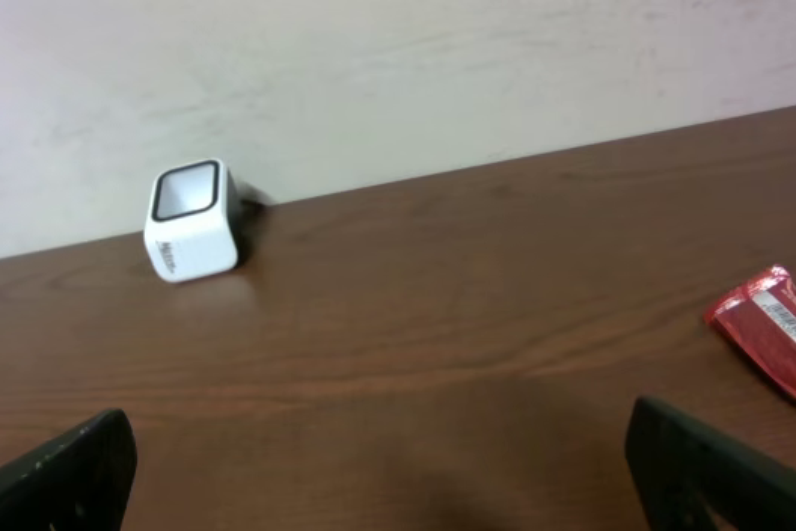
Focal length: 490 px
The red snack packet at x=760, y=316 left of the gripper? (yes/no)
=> no
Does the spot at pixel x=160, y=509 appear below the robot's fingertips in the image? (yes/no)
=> yes
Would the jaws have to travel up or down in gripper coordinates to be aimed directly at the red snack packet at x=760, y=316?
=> down
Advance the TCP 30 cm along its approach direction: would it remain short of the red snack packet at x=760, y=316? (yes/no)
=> no
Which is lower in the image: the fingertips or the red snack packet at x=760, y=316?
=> the fingertips
